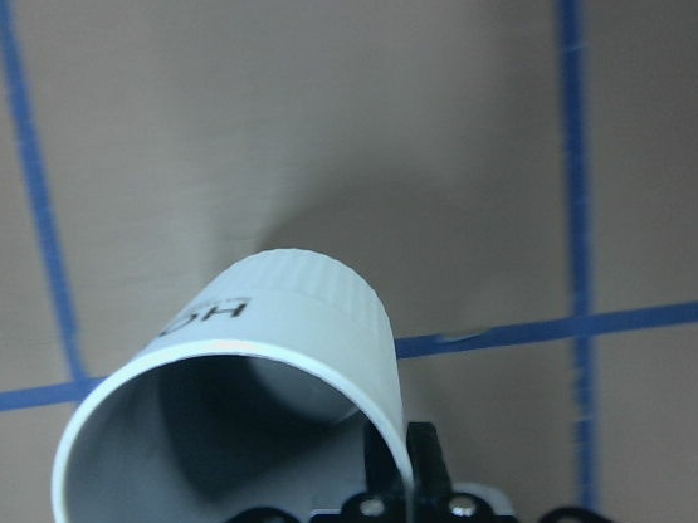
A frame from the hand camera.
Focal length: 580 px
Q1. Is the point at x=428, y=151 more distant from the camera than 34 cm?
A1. no

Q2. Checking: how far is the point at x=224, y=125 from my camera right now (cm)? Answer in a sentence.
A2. In this image, the depth of the point at x=224, y=125 is roughly 25.9 cm.

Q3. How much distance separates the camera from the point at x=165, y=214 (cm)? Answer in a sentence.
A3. Looking through the camera, the point at x=165, y=214 is about 26.8 cm away.

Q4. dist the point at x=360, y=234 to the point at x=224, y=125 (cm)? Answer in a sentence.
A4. The vector from the point at x=360, y=234 to the point at x=224, y=125 has a length of 7.8 cm.

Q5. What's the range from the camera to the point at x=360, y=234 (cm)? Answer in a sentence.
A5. The camera sees the point at x=360, y=234 at a depth of 26.7 cm.

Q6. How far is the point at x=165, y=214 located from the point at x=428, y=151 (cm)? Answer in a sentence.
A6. Taking depth into account, the point at x=165, y=214 and the point at x=428, y=151 are 12.3 cm apart.

